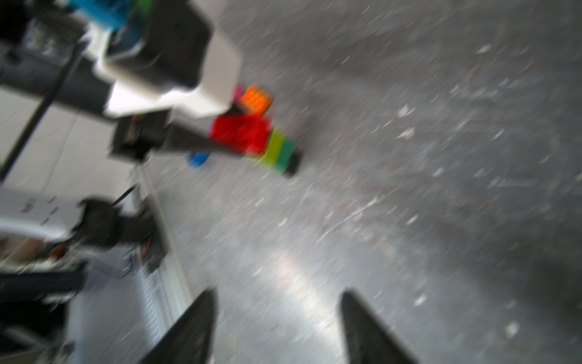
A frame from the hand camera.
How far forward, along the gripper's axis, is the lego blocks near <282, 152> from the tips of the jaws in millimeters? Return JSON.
{"result_mm": 160}
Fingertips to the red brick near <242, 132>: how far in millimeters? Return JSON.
{"result_mm": 145}
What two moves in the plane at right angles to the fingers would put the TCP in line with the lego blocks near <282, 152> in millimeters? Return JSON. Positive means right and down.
{"right_mm": -1, "down_mm": -12}
